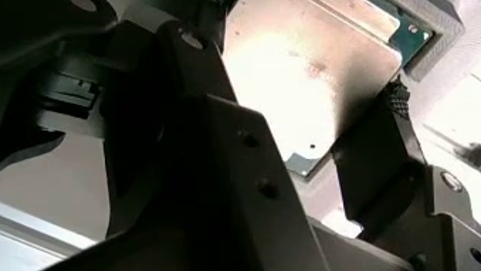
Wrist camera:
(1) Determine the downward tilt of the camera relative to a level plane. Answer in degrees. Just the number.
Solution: 51
